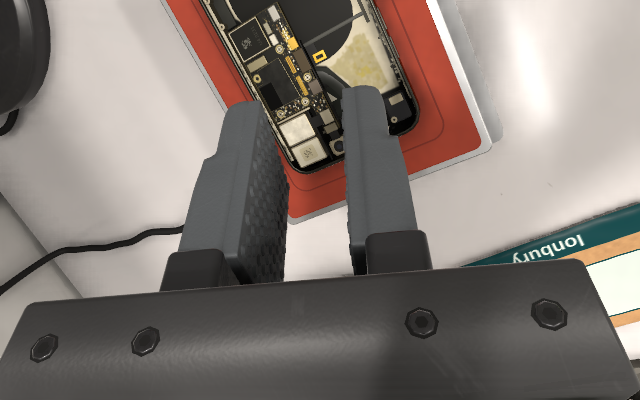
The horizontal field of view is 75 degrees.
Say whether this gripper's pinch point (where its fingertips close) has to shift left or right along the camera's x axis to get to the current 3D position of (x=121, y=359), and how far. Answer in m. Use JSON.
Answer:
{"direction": "left", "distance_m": 0.029}

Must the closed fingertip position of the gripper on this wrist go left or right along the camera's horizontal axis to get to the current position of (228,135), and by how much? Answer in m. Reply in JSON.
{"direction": "left", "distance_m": 0.021}

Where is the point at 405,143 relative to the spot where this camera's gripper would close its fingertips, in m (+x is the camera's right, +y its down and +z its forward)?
(0.044, -0.010, 0.073)

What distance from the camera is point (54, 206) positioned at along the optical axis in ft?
1.255

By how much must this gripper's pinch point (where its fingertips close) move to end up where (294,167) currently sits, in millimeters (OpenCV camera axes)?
(-11, 1, 85)

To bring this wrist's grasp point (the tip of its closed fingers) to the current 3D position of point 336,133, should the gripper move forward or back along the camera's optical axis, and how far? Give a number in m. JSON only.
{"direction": "forward", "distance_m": 0.074}

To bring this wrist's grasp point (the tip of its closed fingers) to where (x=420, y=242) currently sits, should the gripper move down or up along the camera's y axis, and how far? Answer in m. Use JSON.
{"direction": "down", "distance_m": 0.025}

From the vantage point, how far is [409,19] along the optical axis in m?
0.181

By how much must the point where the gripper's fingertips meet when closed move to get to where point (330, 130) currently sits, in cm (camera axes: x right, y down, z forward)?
(0.7, -1.6, 7.4)

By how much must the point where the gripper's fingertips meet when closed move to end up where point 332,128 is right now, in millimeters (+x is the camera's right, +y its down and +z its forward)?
(8, -17, 73)

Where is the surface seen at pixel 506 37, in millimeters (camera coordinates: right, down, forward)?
(108, -94, 242)

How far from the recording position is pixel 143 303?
7.1 centimetres

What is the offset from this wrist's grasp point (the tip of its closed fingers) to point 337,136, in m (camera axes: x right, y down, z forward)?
(0.011, -0.013, 0.074)

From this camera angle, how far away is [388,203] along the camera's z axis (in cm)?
8.5

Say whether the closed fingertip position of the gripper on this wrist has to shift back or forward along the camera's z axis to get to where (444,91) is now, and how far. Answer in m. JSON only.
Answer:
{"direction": "forward", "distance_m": 0.059}

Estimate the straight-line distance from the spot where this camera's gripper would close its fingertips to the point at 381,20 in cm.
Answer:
8.0

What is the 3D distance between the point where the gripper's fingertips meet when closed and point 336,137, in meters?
0.077
